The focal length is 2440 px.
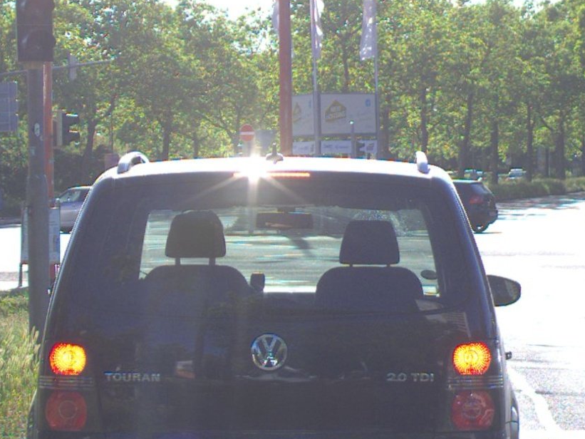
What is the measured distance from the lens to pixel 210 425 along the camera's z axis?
302 inches

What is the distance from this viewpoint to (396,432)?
796cm

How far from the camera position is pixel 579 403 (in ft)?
56.6

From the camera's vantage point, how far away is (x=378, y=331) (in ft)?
26.4

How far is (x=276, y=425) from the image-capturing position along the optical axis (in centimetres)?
800

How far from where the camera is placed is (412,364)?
7.96 meters

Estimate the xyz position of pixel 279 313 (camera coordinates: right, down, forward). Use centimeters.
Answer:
(-5, 38, 995)

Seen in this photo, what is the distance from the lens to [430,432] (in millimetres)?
7972

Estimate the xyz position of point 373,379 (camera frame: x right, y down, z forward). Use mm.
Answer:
(266, 519, 7969)

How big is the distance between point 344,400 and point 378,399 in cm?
11

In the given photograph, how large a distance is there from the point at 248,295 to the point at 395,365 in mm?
1869

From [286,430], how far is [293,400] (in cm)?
10

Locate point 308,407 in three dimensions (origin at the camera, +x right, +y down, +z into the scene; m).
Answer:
(0.05, 0.62, 8.02)

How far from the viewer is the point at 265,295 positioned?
9.78m

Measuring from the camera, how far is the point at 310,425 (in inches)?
315
